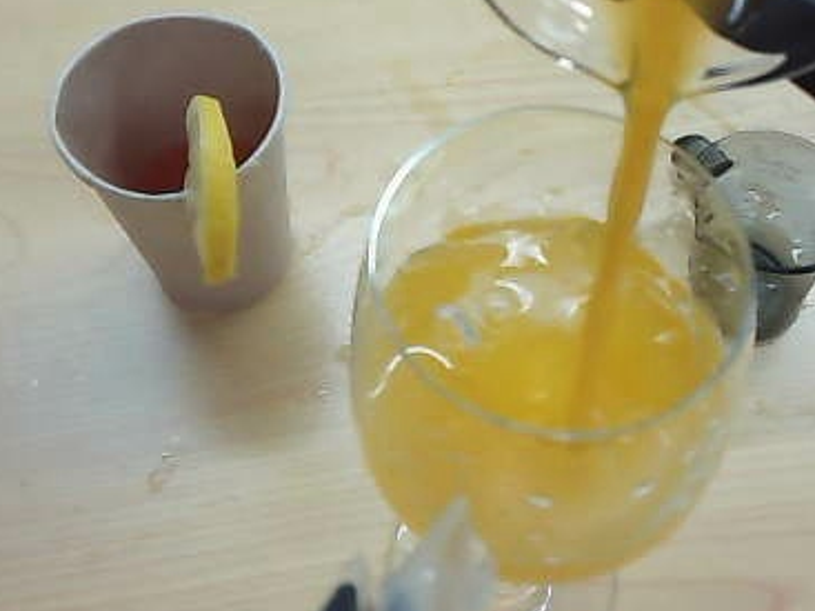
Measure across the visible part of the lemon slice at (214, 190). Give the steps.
Real size ≈ 5.3 cm
Edges: (209, 95), (219, 282)
Size in pixels = sqrt((219 - 209)^2 + (282 - 95)^2) = 187 px
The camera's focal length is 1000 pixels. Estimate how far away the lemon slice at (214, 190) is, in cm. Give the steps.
Depth = focal length * real size / size in pixels = 1000 * 5.3 / 187 = 28.3 cm
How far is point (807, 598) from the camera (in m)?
0.33
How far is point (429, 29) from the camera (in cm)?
46.1
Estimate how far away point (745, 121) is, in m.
0.44
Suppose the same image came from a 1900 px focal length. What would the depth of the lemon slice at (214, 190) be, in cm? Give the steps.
Depth = focal length * real size / size in pixels = 1900 * 5.3 / 187 = 53.9 cm
